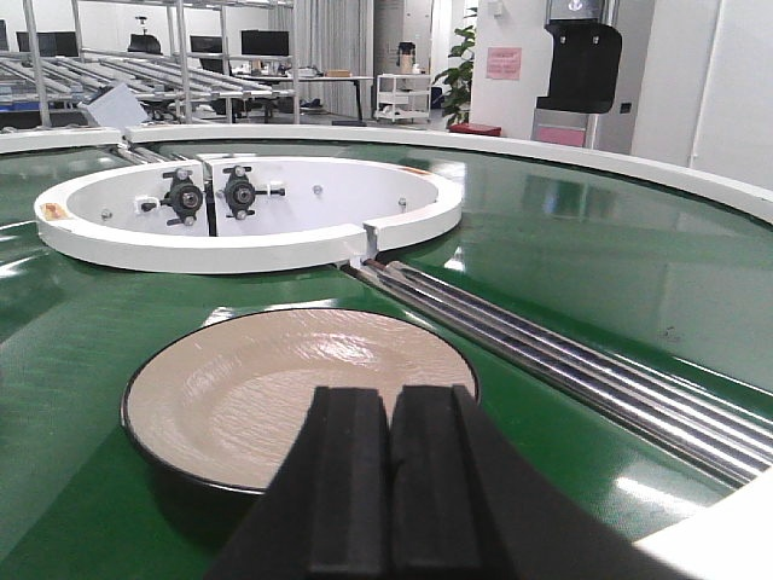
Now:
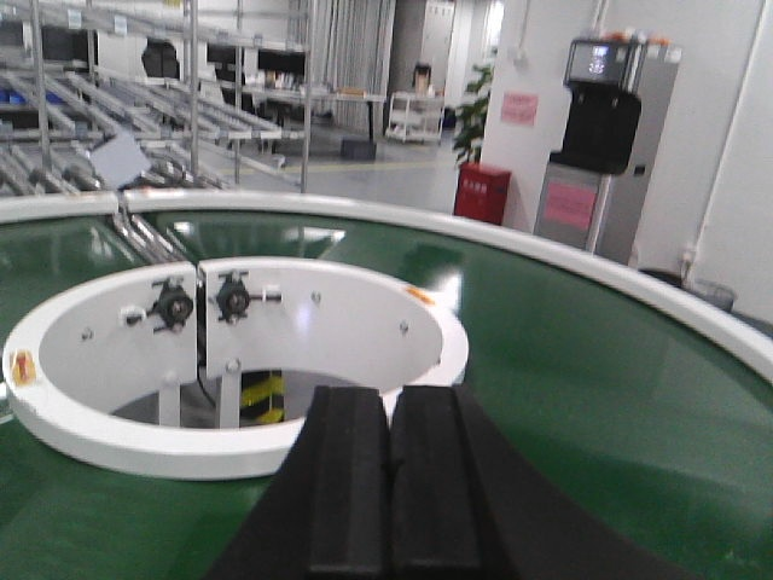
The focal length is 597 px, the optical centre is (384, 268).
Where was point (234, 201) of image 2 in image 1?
[232, 131]
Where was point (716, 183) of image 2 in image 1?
[702, 111]
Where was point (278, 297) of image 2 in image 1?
[282, 192]
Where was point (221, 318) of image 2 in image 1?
[229, 215]
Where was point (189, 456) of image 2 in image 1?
[213, 253]
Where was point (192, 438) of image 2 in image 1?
[218, 240]
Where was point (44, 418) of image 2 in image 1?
[75, 235]
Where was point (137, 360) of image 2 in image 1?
hidden
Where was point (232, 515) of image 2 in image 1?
[258, 292]
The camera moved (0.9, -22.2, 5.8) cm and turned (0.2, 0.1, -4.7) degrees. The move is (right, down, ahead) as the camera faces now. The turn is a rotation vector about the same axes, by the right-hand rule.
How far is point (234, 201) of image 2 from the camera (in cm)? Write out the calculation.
Match in image 1: (232, 131)
Lens distortion: small
Without the rotation = (232, 131) rotated by (-0.2, -0.1, 4.7) degrees = (243, 121)
Parallax in y = 121 - 201 = -80 px
Pixels from centre = 121 - 268 = -147 px
Depth = (focal length · move down - pixels from centre · move ahead) / parallax = (597 · (-22.2) - (-147) · 5.8) / (-80) = (-13253.4 - (-852.6)) / (-80) = -12400.8 / (-80) = 155.0 cm
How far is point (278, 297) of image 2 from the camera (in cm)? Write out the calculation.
Match in image 1: (282, 192)
Lens distortion: small
Without the rotation = (282, 192) rotated by (-0.2, -0.1, 4.7) degrees = (287, 186)
Parallax in y = 186 - 297 = -111 px
Pixels from centre = 186 - 268 = -82 px
Depth = (focal length · move down - pixels from centre · move ahead) / parallax = (597 · (-22.2) - (-82) · 5.8) / (-111) = (-13253.4 - (-475.6)) / (-111) = -12777.8 / (-111) = 115.1 cm
